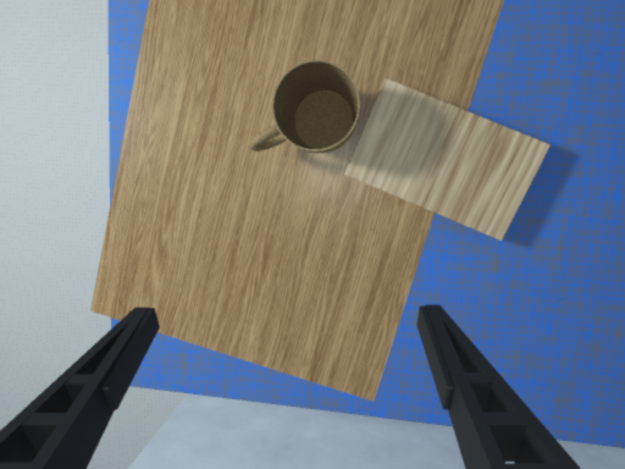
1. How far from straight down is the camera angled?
about 10 deg
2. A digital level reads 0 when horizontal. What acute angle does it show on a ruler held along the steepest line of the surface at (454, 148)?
about 0 deg
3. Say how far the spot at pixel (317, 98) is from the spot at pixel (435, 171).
about 152 millimetres
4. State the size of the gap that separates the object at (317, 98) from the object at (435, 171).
about 8 millimetres
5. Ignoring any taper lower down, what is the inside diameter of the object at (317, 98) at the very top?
about 77 millimetres
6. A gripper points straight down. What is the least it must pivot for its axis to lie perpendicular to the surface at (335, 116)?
about 0 deg
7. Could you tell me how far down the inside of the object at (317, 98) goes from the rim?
about 87 millimetres
